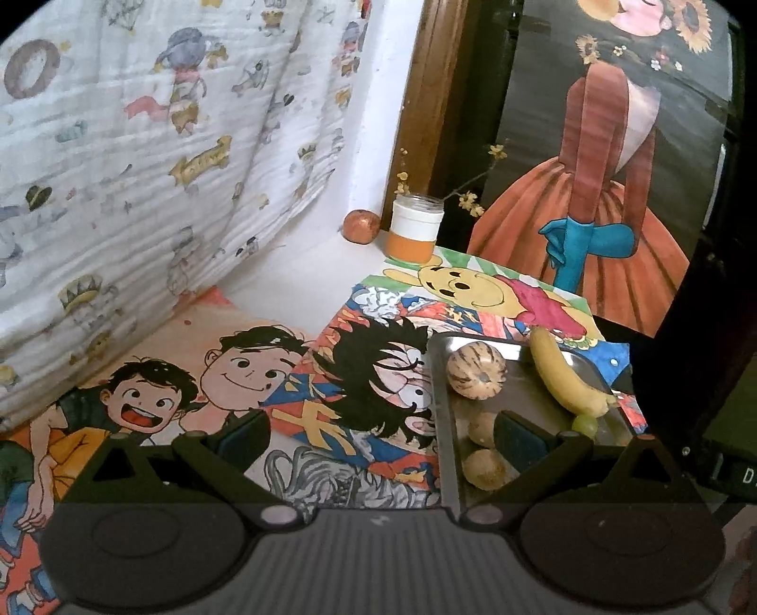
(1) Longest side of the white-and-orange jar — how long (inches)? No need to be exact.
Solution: 4 inches
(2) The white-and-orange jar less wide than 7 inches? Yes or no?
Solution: yes
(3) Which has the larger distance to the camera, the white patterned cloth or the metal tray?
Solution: the metal tray
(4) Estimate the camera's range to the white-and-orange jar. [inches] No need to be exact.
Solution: 21 inches
